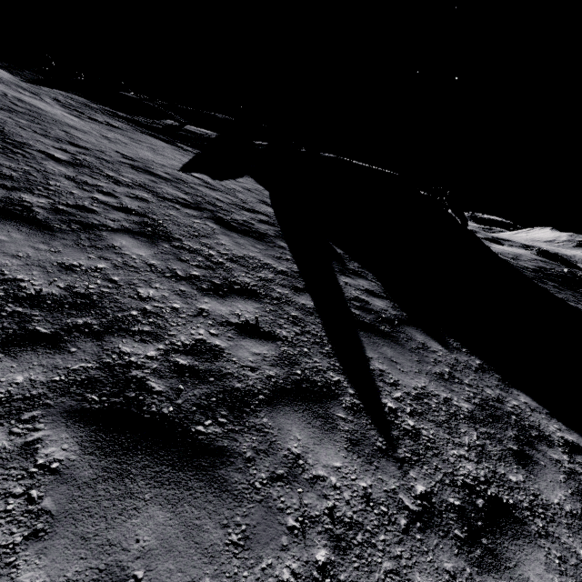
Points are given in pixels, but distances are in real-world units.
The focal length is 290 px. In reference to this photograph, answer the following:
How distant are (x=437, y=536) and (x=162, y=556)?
7.34ft

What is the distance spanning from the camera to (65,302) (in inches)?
128

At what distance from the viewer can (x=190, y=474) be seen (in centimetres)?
222

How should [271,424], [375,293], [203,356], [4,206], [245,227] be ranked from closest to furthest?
1. [271,424]
2. [203,356]
3. [4,206]
4. [375,293]
5. [245,227]

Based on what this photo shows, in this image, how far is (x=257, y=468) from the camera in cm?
244

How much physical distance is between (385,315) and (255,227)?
14.3 ft

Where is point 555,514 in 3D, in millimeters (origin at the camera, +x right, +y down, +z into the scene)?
(2929, 2475, 3227)

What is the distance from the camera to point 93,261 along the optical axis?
13.4ft

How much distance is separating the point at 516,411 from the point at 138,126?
23068 mm

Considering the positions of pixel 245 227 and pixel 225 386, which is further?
pixel 245 227

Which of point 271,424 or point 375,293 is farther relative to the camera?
point 375,293

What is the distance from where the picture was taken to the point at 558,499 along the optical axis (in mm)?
3443

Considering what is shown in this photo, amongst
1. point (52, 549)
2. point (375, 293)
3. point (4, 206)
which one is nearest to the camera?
point (52, 549)

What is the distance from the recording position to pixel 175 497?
2053 mm

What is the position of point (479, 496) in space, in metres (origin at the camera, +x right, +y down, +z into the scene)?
(1.98, 2.16, 3.06)

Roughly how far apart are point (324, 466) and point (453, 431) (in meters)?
2.15

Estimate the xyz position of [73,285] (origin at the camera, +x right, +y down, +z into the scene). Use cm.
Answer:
(-264, -6, 352)

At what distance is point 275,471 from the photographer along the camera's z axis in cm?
248

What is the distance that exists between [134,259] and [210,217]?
3478 millimetres

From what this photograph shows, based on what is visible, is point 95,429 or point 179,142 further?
point 179,142

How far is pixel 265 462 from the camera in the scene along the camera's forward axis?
2518 mm

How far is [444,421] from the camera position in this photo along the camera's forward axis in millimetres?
3926

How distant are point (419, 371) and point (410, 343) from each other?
872mm
